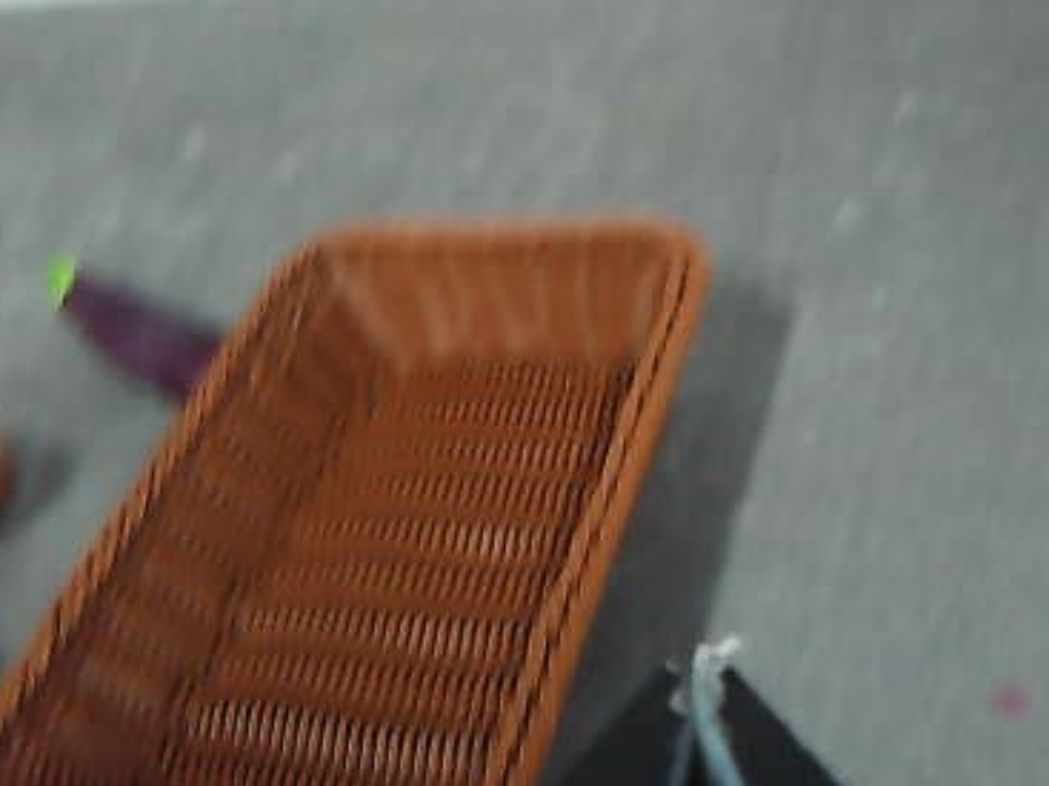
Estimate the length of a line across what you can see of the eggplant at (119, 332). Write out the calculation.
True span ≈ 3.3 cm
Endpoints: (107, 358), (139, 295)
Span in the image = √((139 - 107)² + (358 - 295)²) = 71 px
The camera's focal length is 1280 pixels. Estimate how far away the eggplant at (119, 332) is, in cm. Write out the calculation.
Depth = focal length × true span / span in the image = 1280 × 3.3 / 71 = 59.5 cm
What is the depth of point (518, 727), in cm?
36.8
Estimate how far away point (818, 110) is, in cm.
63.6
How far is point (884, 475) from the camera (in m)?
0.479
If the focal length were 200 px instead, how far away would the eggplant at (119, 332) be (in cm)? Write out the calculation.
Depth = focal length × true span / span in the image = 200 × 3.3 / 71 = 9.3 cm
